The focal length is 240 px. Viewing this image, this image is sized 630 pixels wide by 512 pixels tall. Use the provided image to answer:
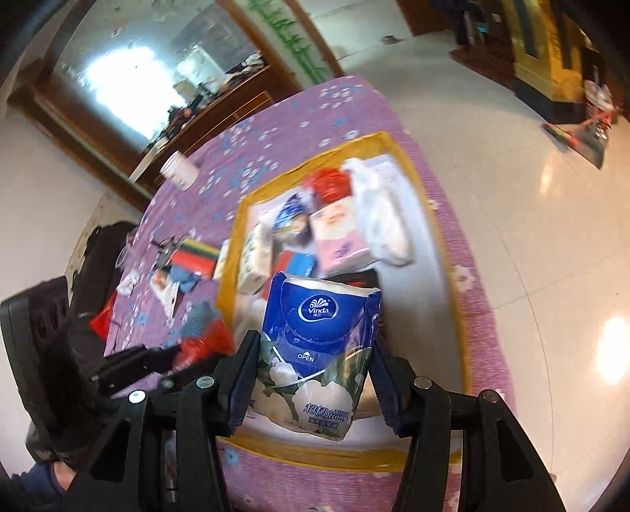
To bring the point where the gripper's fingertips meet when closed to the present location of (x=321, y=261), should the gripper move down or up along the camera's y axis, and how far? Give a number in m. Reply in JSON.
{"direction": "up", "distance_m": 0.046}

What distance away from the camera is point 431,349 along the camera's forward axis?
0.161m

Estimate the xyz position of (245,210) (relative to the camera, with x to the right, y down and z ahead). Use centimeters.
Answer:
(-9.6, -9.0, 33.8)

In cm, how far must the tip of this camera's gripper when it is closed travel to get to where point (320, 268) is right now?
10.7

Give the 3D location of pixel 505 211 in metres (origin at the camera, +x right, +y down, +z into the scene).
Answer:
(0.942, -0.292, 0.862)

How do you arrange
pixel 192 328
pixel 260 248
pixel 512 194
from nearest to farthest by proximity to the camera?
pixel 192 328
pixel 260 248
pixel 512 194

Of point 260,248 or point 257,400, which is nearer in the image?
point 257,400

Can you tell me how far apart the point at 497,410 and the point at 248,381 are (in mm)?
98

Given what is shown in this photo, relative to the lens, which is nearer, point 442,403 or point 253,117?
point 442,403

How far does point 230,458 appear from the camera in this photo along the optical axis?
0.195 metres

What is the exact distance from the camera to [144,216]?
75.0 cm

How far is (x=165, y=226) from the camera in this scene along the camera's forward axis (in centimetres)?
61.2

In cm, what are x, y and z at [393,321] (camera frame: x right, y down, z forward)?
(6.9, 4.1, 18.9)

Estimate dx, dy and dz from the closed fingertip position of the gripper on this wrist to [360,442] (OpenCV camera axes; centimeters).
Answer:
(3.8, 9.8, 2.5)

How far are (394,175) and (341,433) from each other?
26.4 cm

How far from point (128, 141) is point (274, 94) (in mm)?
1215

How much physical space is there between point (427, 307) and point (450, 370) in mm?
55

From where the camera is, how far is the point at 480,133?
43.14 inches

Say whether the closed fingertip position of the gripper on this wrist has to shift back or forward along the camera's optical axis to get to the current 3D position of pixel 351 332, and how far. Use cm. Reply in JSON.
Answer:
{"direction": "back", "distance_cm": 2.7}

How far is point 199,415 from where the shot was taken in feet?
0.197

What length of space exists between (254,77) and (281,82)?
0.463ft

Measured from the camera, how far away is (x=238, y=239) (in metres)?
0.318

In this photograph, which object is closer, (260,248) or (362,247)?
(362,247)

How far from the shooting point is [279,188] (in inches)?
12.86

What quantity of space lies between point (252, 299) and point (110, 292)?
1501mm

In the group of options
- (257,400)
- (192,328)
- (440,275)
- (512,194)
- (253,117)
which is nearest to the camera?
(257,400)

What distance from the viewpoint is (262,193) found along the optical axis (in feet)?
1.096
